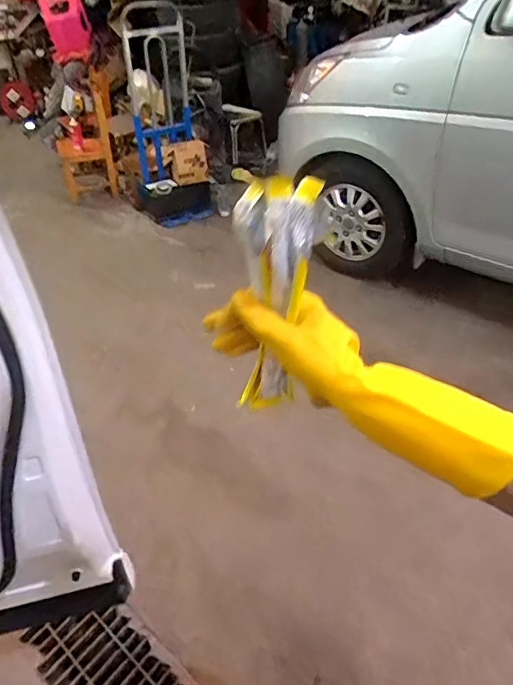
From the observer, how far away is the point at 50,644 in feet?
4.09

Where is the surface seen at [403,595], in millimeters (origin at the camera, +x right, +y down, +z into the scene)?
(407, 701, 1347)

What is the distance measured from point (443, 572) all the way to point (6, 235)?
4.442 feet

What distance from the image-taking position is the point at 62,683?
1.19 m

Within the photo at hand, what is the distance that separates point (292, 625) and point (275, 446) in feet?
1.56

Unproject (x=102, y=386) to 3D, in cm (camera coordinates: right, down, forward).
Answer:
(-58.8, 16.9, 185.0)

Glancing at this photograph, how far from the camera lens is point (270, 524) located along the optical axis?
1427 mm

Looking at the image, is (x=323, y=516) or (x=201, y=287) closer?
(x=323, y=516)

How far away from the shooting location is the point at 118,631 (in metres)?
1.25

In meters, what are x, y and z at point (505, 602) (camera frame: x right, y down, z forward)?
(0.664, 0.694, 1.297)

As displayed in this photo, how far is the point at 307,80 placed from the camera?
8.105 feet

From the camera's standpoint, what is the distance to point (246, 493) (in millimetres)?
1443

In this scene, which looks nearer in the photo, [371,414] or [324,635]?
[371,414]

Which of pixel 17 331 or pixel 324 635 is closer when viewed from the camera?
pixel 17 331

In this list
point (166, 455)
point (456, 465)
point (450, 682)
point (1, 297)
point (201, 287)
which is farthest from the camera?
point (201, 287)

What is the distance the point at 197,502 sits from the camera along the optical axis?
150.0 cm

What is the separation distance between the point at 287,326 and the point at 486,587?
1298 mm

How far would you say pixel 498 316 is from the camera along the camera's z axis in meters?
2.14

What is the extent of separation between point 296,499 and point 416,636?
1.534 ft

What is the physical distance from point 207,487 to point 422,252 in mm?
1554

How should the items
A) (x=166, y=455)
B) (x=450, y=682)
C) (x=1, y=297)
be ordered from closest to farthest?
1. (x=1, y=297)
2. (x=450, y=682)
3. (x=166, y=455)

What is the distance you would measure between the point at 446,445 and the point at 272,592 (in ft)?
3.86

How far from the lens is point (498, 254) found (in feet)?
6.52
